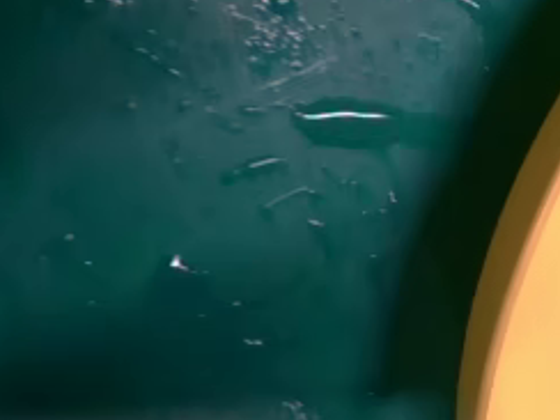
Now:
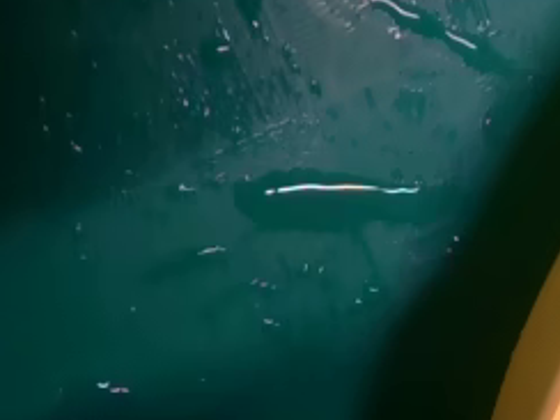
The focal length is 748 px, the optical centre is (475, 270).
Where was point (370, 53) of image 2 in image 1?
[398, 7]
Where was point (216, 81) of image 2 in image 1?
[282, 25]
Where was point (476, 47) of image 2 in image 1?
[479, 5]
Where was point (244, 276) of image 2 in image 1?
[296, 183]
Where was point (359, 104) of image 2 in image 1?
[388, 47]
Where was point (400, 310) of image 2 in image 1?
[416, 219]
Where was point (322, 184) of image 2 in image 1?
[359, 111]
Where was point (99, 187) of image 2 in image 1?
[191, 105]
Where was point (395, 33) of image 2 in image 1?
out of view
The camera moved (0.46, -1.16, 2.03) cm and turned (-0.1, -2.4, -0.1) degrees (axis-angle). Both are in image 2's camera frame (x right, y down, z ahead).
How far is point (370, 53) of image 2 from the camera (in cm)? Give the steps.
In image 1: (398, 7)
Lens distortion: small
Corrected for the turn = (398, 7) rotated by (0.1, 2.4, 0.1) degrees = (430, 6)
Shift in x = 430 − 370 = 60 px
Pixels from centre = 430 − 475 = -45 px
Depth = (focal length × move right − pixels from centre × move ahead) / shift = (748 × 0.46 − (-45) × 2.03) / 60 = (344.08 − (-91.35)) / 60 = 435.43 / 60 = 7.3 cm
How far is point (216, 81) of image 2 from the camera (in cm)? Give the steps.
In image 1: (282, 25)
Lens distortion: small
Corrected for the turn = (282, 25) rotated by (0.1, 2.4, 0.1) degrees = (315, 26)
Shift in x = 315 − 216 = 99 px
Pixels from centre = 315 − 475 = -160 px
Depth = (focal length × move right − pixels from centre × move ahead) / shift = (748 × 0.46 − (-160) × 2.03) / 99 = (344.08 − (-324.8)) / 99 = 668.88 / 99 = 6.8 cm
